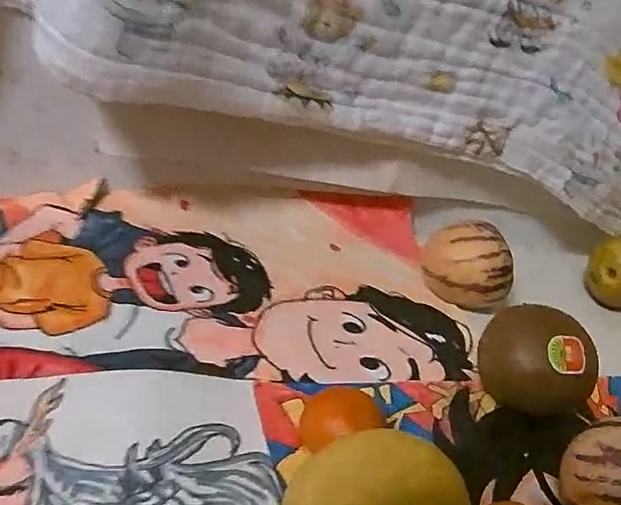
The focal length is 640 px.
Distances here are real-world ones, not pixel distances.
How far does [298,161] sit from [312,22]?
0.289 feet

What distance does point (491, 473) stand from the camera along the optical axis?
9.89 inches

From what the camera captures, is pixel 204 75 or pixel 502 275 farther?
pixel 502 275

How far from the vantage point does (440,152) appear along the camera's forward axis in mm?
383

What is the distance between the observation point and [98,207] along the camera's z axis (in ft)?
1.19

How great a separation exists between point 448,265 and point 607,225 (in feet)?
0.57

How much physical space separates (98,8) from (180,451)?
7.31 inches

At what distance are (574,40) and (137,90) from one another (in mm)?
260

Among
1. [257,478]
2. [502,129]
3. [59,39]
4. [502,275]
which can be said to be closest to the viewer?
[257,478]

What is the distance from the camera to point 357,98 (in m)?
0.35

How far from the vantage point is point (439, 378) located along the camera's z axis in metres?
0.30

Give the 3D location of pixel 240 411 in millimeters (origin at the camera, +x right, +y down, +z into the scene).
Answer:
(-29, 65, 251)

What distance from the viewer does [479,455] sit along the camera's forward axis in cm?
26.0

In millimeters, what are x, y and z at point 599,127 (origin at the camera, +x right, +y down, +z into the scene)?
(189, -91, 386)

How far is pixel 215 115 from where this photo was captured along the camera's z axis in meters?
0.33

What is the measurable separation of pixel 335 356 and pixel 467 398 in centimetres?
6.8

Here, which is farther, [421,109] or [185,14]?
[421,109]

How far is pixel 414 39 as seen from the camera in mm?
339

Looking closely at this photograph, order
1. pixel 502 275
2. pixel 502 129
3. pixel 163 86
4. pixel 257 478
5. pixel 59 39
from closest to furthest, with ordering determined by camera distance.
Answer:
pixel 257 478
pixel 59 39
pixel 163 86
pixel 502 275
pixel 502 129

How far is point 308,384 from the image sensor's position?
0.28m

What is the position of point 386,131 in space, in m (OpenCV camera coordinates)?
(0.043, -0.072, 0.362)

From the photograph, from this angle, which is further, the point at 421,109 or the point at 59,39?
the point at 421,109

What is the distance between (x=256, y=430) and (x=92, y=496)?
0.241ft
